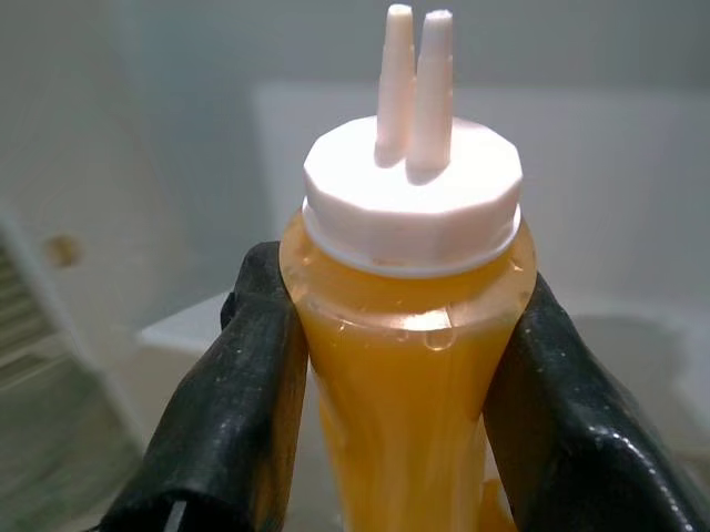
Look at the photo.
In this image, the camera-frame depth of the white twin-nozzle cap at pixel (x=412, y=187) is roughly 6.1cm.
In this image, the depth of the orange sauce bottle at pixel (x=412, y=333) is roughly 6.2cm.
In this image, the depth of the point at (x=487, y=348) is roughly 6.6cm.
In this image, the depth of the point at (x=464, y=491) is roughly 8.7cm.
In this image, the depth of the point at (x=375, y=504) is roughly 8.8cm.
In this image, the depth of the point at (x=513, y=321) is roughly 6.6cm.
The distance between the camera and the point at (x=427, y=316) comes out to 6.2cm.
